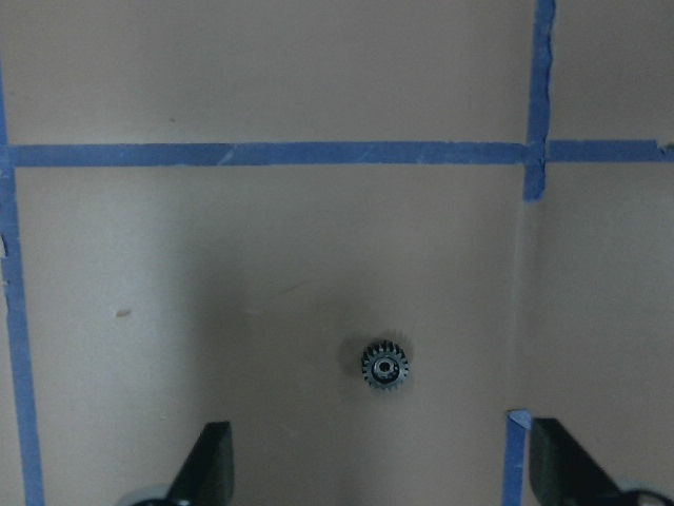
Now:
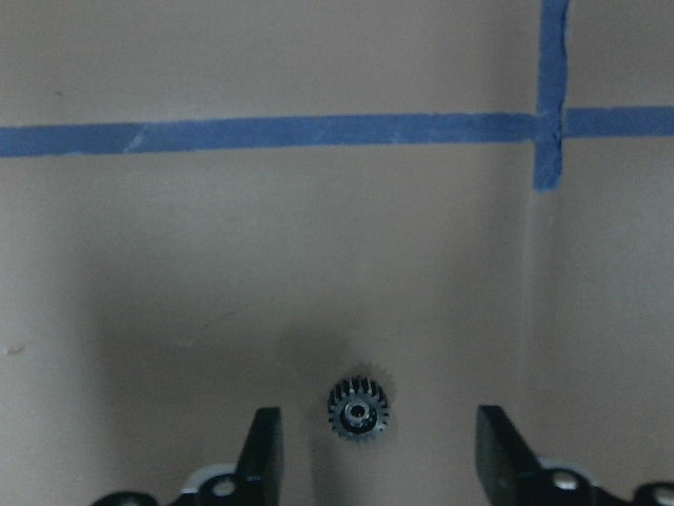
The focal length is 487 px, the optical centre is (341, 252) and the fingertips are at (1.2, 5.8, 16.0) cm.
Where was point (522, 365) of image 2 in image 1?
[513, 337]
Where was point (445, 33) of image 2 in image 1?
[459, 82]
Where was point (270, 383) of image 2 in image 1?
[318, 343]
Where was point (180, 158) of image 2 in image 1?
[258, 170]
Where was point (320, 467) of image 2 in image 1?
[354, 408]
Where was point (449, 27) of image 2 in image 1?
[461, 78]
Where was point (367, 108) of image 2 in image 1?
[399, 136]
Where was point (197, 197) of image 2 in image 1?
[269, 200]
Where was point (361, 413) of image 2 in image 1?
[386, 368]
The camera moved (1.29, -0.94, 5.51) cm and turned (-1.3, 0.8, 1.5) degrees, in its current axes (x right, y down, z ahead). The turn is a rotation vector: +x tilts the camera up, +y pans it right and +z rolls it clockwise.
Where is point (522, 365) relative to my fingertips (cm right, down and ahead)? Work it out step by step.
In image 1: (513, 337)
Lens distortion: small
Corrected for the turn = (513, 337) rotated by (1.3, -0.8, -1.5) degrees = (507, 321)
Disparity in y = 321 - 365 = -44 px
Pixels from centre = 321 - 252 = 69 px
Depth = (focal length · move down - pixels from centre · move ahead) / disparity = (487 · (-0.94) - 69 · 5.51) / (-44) = (-457.78 - 380.19) / (-44) = -837.97 / (-44) = 19.0 cm
Right of the camera = (x - centre x) · depth / focal length = (522 - 341) · 19.0 / 487 = 7.1 cm
Down from the camera = (y - centre y) · depth / focal length = (365 - 252) · 19.0 / 487 = 4.4 cm
Offset = (right, down, depth) - fingertips = (7.1, 4.4, 19.0) - (1.2, 5.8, 16.0) = (5.9, -1.4, 3.0) cm
Would the fingertips close on that exact spot? no
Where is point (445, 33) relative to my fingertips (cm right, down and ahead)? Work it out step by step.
In image 1: (459, 82)
Lens distortion: small
Corrected for the turn = (459, 82) rotated by (1.3, -0.8, -1.5) degrees = (448, 67)
Disparity in y = 67 - 33 = 34 px
Pixels from centre = 67 - 252 = -185 px
Depth = (focal length · move down - pixels from centre · move ahead) / disparity = (487 · (-0.94) - (-185) · 5.51) / 34 = (-457.78 - (-1019.35)) / 34 = 561.57 / 34 = 16.5 cm
Right of the camera = (x - centre x) · depth / focal length = (445 - 341) · 16.5 / 487 = 3.5 cm
Down from the camera = (y - centre y) · depth / focal length = (33 - 252) · 16.5 / 487 = -7.4 cm
Offset = (right, down, depth) - fingertips = (3.5, -7.4, 16.5) - (1.2, 5.8, 16.0) = (2.3, -13.2, 0.5) cm
Would the fingertips close on that exact spot? no
